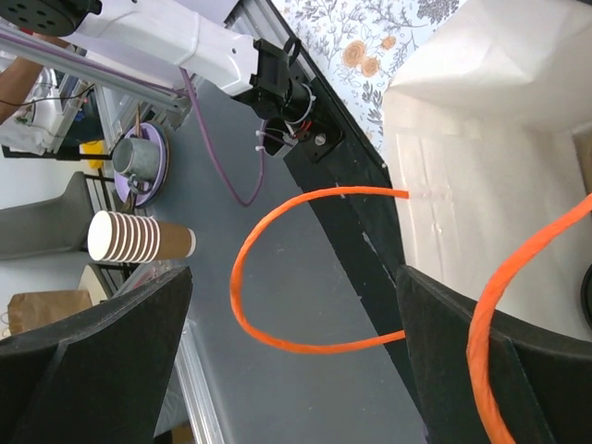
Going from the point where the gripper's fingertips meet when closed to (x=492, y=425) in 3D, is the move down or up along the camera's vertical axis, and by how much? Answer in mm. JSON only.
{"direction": "down", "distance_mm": 23}

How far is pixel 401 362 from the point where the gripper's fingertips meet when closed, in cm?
36.7

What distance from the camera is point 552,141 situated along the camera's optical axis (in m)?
0.338

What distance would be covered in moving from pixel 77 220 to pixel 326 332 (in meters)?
2.032

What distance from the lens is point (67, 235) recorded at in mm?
2130

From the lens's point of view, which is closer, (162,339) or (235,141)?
(162,339)

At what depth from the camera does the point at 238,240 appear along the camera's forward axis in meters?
0.675

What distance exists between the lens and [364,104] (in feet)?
1.718

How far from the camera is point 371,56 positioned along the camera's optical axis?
20.63 inches

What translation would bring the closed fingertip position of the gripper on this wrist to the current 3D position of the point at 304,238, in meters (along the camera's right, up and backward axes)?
(0.015, 0.000, -0.425)

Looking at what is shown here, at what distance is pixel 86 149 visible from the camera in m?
1.758

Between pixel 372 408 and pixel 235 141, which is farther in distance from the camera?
pixel 235 141

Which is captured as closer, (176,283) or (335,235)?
(176,283)

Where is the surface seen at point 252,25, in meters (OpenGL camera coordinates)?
(-0.086, 0.391, -0.703)

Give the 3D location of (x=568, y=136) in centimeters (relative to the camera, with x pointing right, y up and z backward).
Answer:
(26.6, 8.8, -35.1)

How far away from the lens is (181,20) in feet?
1.279

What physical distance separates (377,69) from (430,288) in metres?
0.474

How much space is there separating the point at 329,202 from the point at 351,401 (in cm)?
28.4

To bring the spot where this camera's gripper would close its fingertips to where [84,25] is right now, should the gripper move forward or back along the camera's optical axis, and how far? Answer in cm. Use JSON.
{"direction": "forward", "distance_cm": 19.4}

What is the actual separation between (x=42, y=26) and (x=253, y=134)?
1.227 feet

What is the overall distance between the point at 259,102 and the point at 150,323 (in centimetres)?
43.5

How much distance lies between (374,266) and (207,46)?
1.123 ft

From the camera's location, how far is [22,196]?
2174 millimetres

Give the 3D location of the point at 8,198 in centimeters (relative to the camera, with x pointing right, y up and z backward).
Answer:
(-169.7, 16.3, -211.9)

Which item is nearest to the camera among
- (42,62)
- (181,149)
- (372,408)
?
(372,408)

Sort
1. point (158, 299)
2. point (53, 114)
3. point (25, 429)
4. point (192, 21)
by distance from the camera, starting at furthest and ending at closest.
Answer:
point (53, 114)
point (192, 21)
point (158, 299)
point (25, 429)

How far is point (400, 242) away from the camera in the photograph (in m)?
0.471
